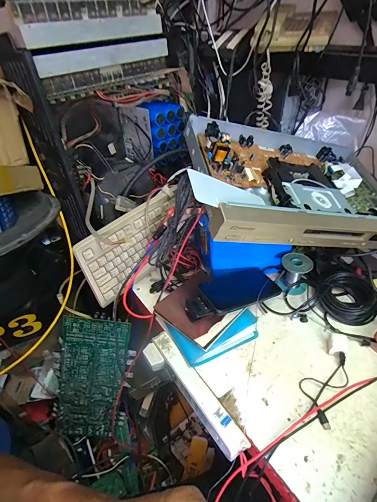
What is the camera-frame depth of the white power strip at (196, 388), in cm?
47.2
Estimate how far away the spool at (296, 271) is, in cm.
60.0
